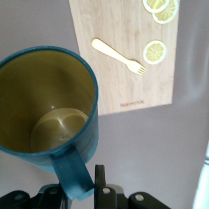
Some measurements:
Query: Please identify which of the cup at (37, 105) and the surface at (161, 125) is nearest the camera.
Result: The cup at (37, 105)
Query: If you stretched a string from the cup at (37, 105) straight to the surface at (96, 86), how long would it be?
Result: 91mm
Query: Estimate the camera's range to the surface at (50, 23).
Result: 444mm
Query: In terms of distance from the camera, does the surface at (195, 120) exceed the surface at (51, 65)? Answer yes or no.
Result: Yes
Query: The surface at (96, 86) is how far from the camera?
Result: 123mm
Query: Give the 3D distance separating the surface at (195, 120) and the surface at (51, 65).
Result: 608mm
